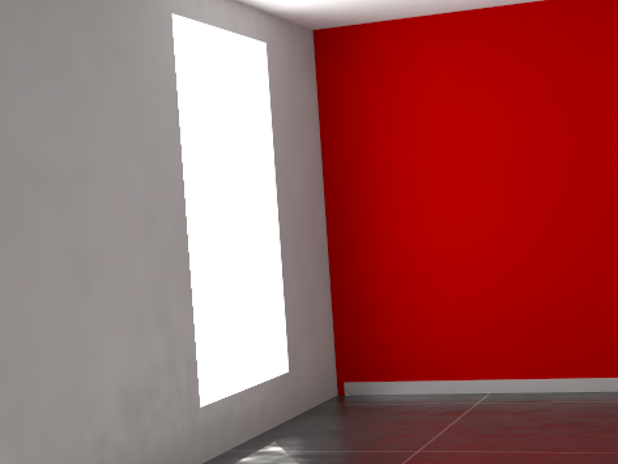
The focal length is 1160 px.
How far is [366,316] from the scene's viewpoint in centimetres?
816

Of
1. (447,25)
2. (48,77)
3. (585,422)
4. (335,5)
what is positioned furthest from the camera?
(447,25)

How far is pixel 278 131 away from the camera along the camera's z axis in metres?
7.51

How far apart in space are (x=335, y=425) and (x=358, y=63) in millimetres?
2600

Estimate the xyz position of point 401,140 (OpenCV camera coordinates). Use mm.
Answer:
(643, -632, 8036)

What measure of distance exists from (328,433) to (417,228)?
72.2 inches

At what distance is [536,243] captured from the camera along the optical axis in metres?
7.73

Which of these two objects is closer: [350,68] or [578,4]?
[578,4]

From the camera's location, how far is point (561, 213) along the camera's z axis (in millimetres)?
7671

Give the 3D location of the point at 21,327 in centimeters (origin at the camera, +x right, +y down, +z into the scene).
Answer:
(-117, 39, 472)

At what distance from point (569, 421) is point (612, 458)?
1.03 m

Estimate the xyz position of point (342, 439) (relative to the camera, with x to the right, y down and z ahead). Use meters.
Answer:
(0.19, 1.18, 6.57)

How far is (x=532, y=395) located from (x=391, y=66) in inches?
96.2

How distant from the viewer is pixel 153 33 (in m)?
5.97

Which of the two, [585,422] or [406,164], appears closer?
[585,422]

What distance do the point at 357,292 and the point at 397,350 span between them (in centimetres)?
50

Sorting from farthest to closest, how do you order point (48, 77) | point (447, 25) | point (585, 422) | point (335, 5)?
point (447, 25)
point (335, 5)
point (585, 422)
point (48, 77)

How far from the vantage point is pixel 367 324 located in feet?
26.8

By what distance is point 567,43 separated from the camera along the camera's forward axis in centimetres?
762

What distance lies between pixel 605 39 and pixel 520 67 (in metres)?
0.57

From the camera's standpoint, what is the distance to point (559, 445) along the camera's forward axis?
6.01 meters

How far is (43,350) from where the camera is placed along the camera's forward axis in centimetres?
485

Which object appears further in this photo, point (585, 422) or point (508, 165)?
point (508, 165)
